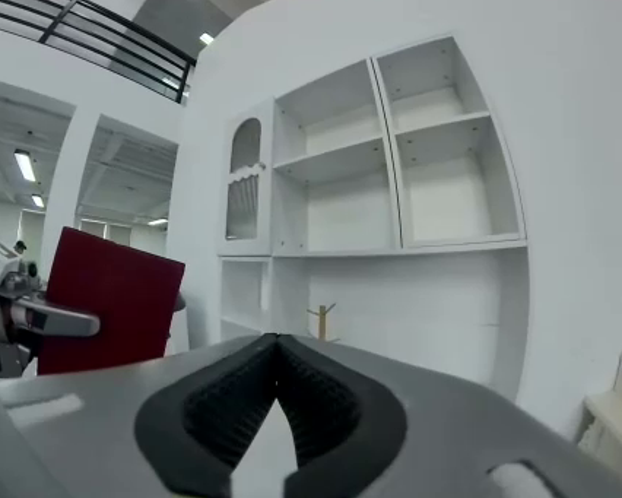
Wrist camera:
Please tell me the depth of the book seen at (111,301) as seen from the camera.
Answer:
roughly 18.6 centimetres
Compared with the point at (107,54), is the shelves seen at (393,154) closer to the camera? (yes/no)
Answer:
yes
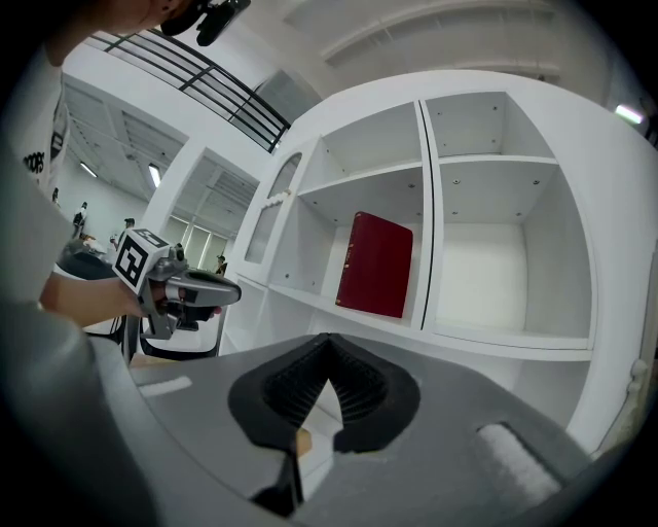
Please tell me the depth of the book seen at (375,265) as seen from the camera.
Answer:
roughly 34.7 centimetres
Compared with the point at (464,272), is the point at (337,224) closer to the camera? (yes/no)
Answer:
no
